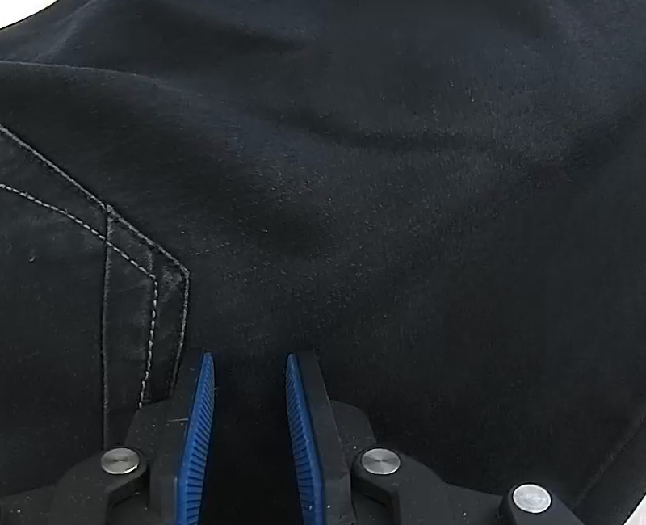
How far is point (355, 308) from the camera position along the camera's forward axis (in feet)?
0.426

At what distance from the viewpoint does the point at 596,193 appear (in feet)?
0.485

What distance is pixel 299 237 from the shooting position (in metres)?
0.130

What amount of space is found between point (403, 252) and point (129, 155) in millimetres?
79

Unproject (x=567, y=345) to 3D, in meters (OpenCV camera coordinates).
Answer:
(0.074, 0.025, 0.137)

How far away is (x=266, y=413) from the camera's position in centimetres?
12.3

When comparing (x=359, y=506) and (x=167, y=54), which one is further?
(x=167, y=54)

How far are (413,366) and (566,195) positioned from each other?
0.074 metres

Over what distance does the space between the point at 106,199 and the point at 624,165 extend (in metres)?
0.168

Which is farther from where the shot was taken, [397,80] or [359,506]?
[397,80]

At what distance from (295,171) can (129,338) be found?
61 millimetres

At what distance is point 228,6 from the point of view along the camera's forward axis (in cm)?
14.2

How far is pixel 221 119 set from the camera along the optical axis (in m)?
0.131

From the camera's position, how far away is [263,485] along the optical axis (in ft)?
0.392

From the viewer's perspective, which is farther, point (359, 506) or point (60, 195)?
point (60, 195)

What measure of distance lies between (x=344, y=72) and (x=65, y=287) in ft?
0.327

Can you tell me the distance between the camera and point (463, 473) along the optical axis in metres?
0.128

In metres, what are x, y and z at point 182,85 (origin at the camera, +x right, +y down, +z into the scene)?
(-0.040, -0.052, 0.136)

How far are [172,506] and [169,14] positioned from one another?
139 millimetres

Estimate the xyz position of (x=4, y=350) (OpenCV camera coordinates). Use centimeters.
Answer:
(-8.5, 2.5, 11.4)

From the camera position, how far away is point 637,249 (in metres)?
0.147
